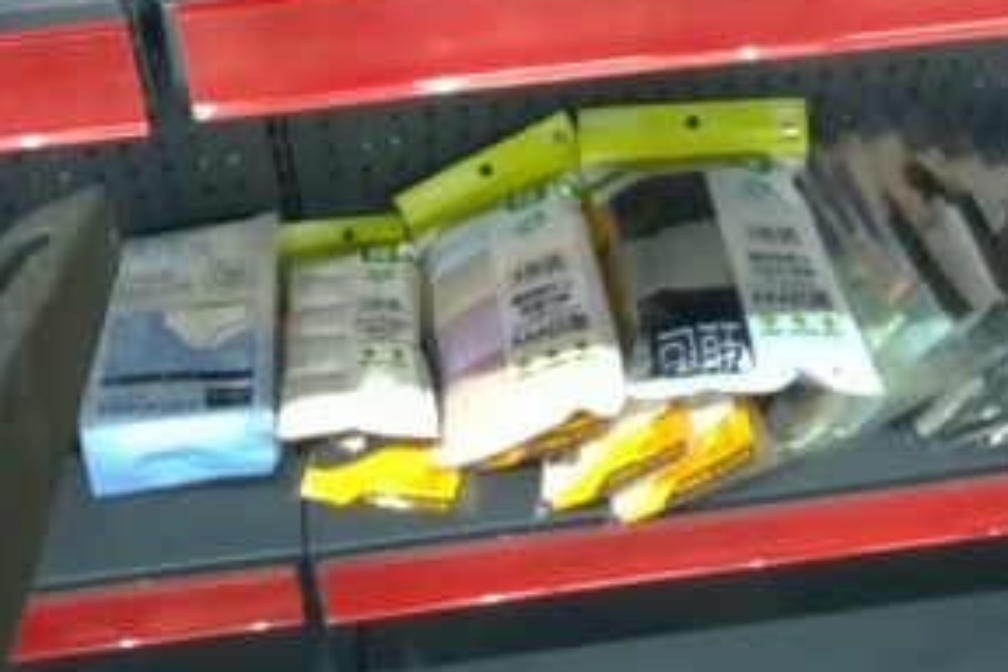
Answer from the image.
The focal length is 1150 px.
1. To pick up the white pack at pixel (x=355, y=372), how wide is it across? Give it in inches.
Probably around 3.4 inches.
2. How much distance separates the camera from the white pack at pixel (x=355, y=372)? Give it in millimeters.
The depth is 709 millimeters.
